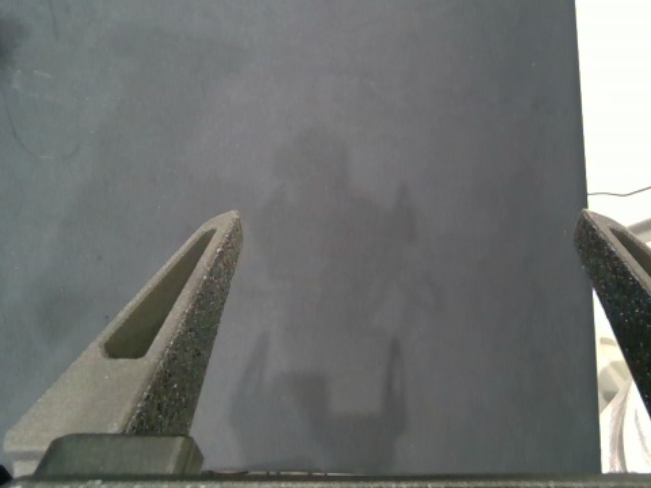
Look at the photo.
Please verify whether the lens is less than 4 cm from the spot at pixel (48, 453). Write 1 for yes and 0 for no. 0
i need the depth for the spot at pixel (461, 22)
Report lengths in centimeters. Roughly 43 cm
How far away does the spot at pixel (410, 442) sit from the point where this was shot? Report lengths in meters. Roughly 0.33 m
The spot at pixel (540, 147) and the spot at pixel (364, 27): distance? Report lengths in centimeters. Roughly 20 cm
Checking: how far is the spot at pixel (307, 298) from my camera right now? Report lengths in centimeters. Roughly 35 cm
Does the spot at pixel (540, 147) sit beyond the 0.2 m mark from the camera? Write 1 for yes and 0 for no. 1
